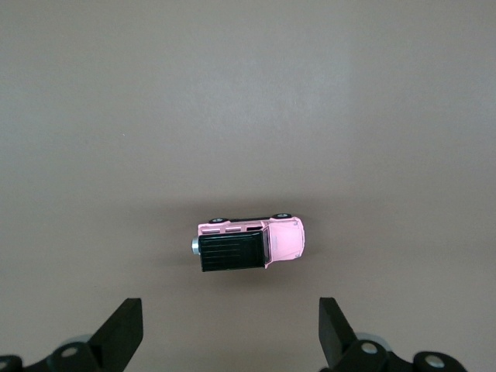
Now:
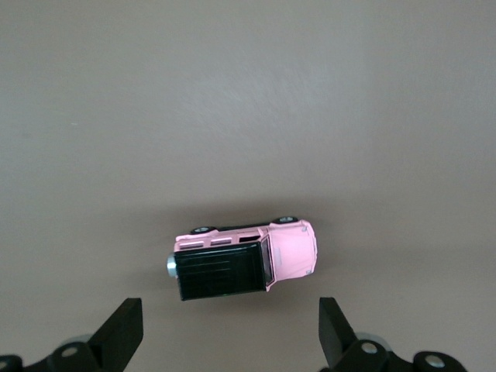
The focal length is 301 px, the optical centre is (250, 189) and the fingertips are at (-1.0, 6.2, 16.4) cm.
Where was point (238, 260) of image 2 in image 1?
[245, 244]
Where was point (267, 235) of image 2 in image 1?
[267, 226]
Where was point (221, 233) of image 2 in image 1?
[233, 223]
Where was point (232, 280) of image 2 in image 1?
[240, 258]
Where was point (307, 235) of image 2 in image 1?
[297, 228]
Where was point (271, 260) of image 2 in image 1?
[269, 245]
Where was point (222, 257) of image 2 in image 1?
[234, 241]
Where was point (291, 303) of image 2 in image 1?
[283, 280]
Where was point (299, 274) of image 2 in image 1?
[290, 257]
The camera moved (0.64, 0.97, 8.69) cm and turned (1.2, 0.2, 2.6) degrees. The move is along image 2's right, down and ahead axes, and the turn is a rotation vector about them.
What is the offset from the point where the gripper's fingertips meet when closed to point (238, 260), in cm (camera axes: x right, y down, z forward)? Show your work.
In image 1: (245, 244)
Lens distortion: small
Without the rotation = (245, 244) rotated by (-1.2, -0.2, -2.6) degrees = (247, 251)
Parallax in x = 247 - 238 = 9 px, too small to triangulate
Depth by eye ≈ 24.4 cm
Right of the camera = (x - centre x) · depth / focal length = (238 - 250) · 24.4 / 301 = -1.0 cm
Down from the camera = (y - centre y) · depth / focal length = (260 - 189) · 24.4 / 301 = 5.8 cm
Offset = (right, down, depth) - fingertips = (-1.0, 5.8, 24.4) - (-1.0, 6.2, 16.4) = (0.0, -0.4, 8.0) cm
Is that point where the fingertips would close? no
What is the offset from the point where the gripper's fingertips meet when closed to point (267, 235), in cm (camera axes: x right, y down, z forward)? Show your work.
In image 1: (267, 226)
Lens distortion: small
Without the rotation = (267, 226) rotated by (-1.2, -0.2, -2.6) degrees = (268, 232)
Parallax in y = 232 - 235 = -3 px, too small to triangulate
Depth by eye ≈ 25.8 cm
Right of the camera = (x - centre x) · depth / focal length = (267 - 250) · 25.8 / 301 = 1.5 cm
Down from the camera = (y - centre y) · depth / focal length = (235 - 189) · 25.8 / 301 = 3.9 cm
Offset = (right, down, depth) - fingertips = (1.5, 3.9, 25.8) - (-1.0, 6.2, 16.4) = (2.5, -2.3, 9.4) cm
Is that point where the fingertips would close? no
